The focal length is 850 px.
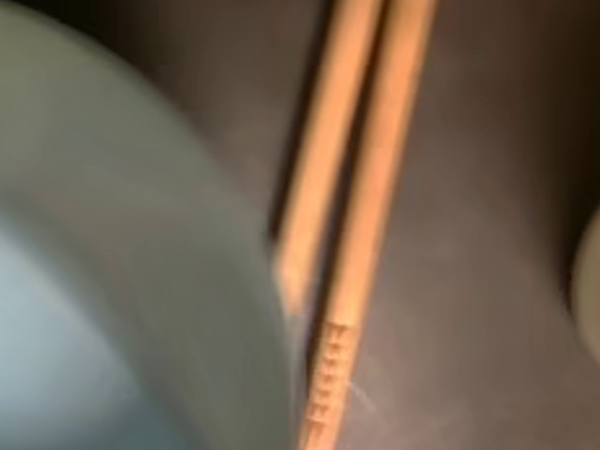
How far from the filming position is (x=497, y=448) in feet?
0.644

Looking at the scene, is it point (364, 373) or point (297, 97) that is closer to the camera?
point (297, 97)

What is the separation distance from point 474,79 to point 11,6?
0.278ft

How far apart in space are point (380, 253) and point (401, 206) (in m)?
0.010

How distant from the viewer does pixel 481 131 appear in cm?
16.6

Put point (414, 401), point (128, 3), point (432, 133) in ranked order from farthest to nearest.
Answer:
point (414, 401) > point (432, 133) > point (128, 3)

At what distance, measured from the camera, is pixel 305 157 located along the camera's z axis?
0.499ft

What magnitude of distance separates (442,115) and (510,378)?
6.4 centimetres

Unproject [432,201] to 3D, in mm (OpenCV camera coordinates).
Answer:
(26, -5, 169)

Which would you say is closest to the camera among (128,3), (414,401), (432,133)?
(128,3)

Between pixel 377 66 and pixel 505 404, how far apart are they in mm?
86

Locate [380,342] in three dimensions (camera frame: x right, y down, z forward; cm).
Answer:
(1.7, 2.4, 17.8)

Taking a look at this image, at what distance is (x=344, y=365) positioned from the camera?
0.168m

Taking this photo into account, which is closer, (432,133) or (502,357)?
(432,133)

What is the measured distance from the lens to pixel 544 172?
172 millimetres

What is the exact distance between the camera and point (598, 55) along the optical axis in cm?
16.6

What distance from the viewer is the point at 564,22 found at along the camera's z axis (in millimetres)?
162

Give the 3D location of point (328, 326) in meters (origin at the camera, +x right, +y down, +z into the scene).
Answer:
(0.005, 0.019, 0.163)

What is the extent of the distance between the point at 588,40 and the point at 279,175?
66 mm

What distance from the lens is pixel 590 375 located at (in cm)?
19.5

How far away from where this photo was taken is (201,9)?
0.472 feet

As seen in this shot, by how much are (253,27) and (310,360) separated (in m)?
0.065

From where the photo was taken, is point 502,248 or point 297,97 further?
point 502,248
